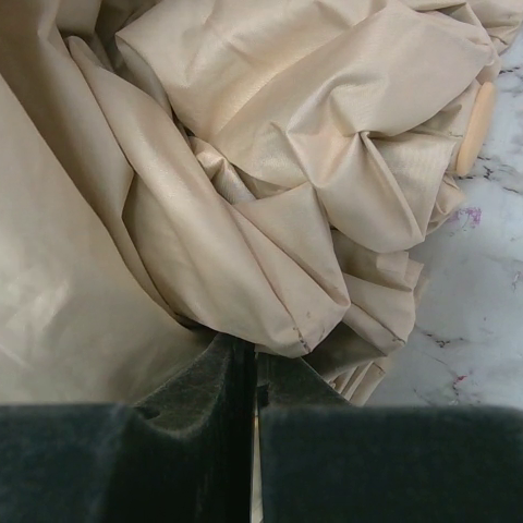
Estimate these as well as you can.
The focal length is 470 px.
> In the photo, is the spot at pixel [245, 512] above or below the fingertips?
below
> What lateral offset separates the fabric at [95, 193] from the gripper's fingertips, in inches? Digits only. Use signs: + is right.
-1.4
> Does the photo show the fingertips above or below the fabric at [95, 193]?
below
